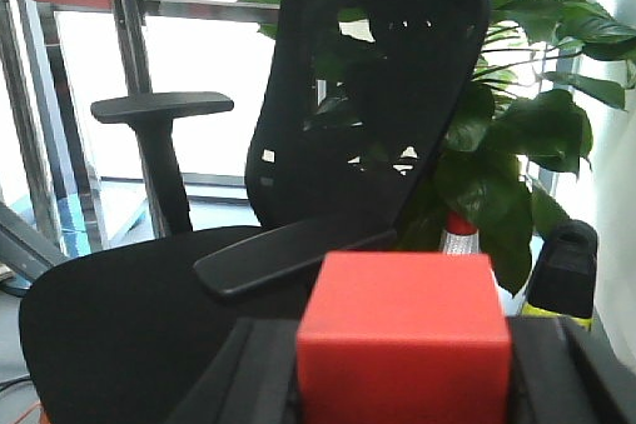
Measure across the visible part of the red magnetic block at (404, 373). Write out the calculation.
Real span ≈ 3.0 cm
Opposite edges: (297, 373), (510, 373)
Span in the image = 510 - 297 = 213 px
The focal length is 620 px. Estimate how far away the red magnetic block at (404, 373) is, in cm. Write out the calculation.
Distance from the camera = focal length * real span / span in the image = 620 * 3.0 / 213 = 8.7 cm
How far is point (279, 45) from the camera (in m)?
1.110
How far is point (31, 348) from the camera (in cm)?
83.1
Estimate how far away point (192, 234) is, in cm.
110.3
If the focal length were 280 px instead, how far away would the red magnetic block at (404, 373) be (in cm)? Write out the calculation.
Distance from the camera = focal length * real span / span in the image = 280 * 3.0 / 213 = 3.9 cm
